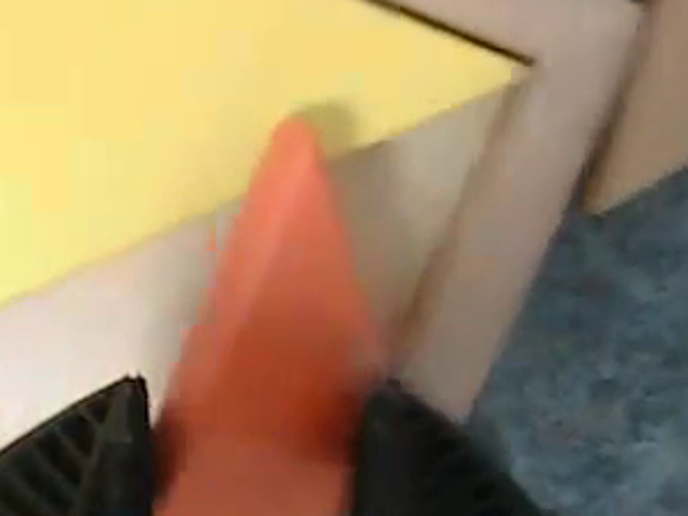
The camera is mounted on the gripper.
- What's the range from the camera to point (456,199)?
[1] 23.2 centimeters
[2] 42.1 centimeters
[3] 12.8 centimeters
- [3]
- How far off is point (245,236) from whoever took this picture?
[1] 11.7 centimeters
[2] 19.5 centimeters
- [1]
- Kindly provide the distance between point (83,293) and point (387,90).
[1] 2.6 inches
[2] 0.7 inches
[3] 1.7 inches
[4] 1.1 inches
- [3]
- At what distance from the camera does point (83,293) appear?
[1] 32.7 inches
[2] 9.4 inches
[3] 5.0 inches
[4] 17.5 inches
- [3]
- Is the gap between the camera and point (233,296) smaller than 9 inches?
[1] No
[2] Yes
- [2]
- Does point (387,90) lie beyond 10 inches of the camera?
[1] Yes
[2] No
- [2]
